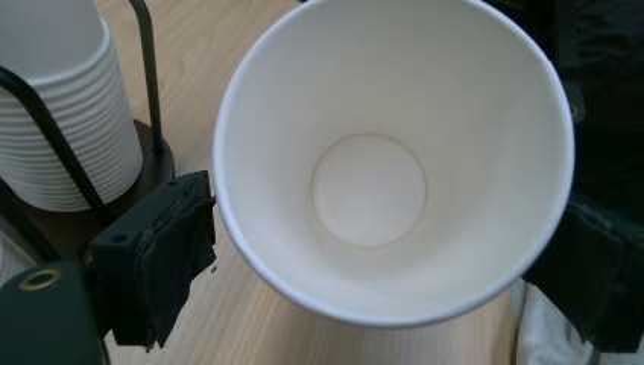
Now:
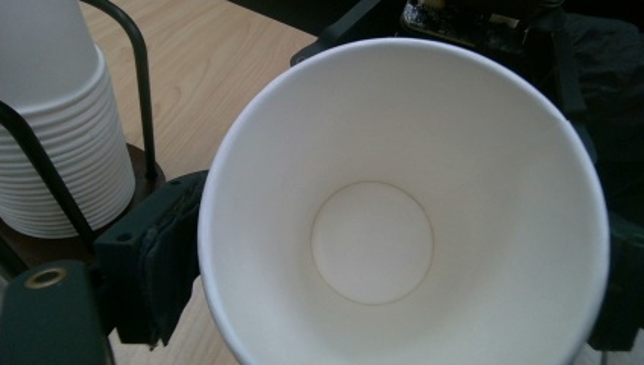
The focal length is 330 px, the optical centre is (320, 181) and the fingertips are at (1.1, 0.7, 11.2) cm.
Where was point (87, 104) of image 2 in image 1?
[94, 76]
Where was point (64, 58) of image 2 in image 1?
[71, 29]
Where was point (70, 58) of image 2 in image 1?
[77, 29]
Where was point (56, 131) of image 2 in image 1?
[66, 103]
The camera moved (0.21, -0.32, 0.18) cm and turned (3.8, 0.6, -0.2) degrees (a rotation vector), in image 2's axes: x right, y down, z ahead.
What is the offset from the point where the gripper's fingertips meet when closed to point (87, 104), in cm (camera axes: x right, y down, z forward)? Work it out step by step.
In image 1: (94, 76)
Lens distortion: small
With the camera's turn undone = (94, 76) rotated by (-3.8, -0.6, 0.2) degrees = (94, 98)
Shift in x = 94 - 87 = 7 px, too small to triangulate
Depth by eye: about 15.6 cm
Right of the camera: about -11.2 cm
Down from the camera: about -3.7 cm
Offset = (right, down, depth) - fingertips = (-11.2, -3.7, 15.6) - (1.1, 0.7, 11.2) = (-12.3, -4.4, 4.4) cm
Between the fingers? no
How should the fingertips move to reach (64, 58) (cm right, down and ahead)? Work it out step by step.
In image 1: (71, 29)
Lens distortion: small
With the camera's turn undone = (71, 29) rotated by (-3.8, -0.6, 0.2) degrees = (73, 53)
Shift in x = 73 - 64 = 9 px, too small to triangulate
Depth by eye: about 13.9 cm
Right of the camera = (x - centre x) * depth / focal length = (64 - 320) * 13.9 / 330 = -10.8 cm
Down from the camera = (y - centre y) * depth / focal length = (58 - 181) * 13.9 / 330 = -5.2 cm
Offset = (right, down, depth) - fingertips = (-10.8, -5.2, 13.9) - (1.1, 0.7, 11.2) = (-11.9, -5.9, 2.7) cm
Between the fingers? no
